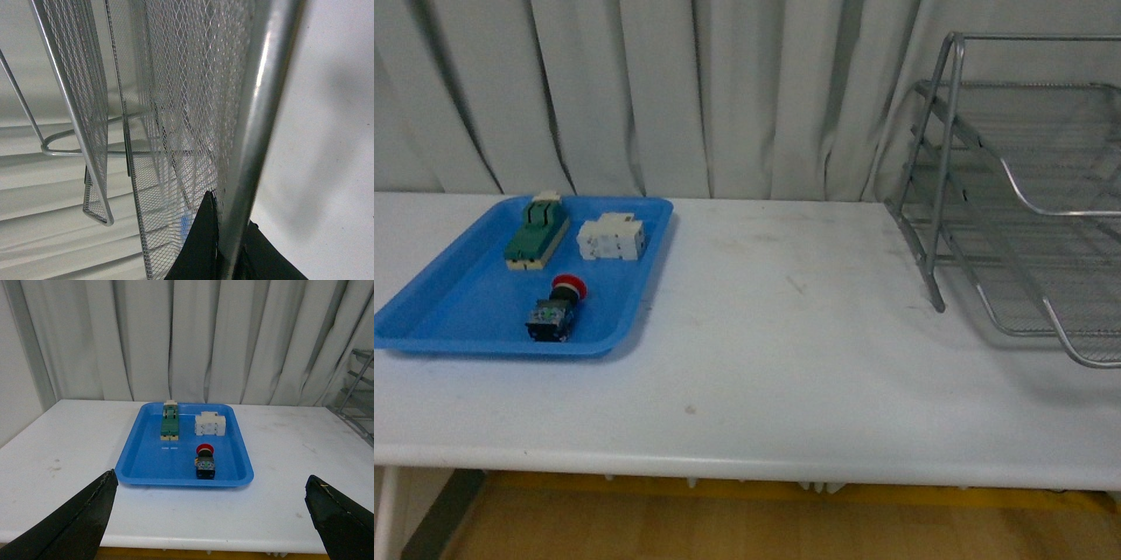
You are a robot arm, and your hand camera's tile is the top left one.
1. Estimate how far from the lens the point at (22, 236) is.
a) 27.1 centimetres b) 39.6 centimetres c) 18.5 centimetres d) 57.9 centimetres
d
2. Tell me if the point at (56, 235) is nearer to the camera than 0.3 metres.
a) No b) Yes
a
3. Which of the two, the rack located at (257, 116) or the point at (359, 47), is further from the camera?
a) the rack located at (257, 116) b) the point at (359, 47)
b
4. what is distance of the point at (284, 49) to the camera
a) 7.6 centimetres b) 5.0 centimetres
b
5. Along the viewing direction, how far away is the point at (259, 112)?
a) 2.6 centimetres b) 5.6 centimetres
b
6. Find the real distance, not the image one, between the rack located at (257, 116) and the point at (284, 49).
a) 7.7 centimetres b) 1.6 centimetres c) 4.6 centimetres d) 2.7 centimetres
b
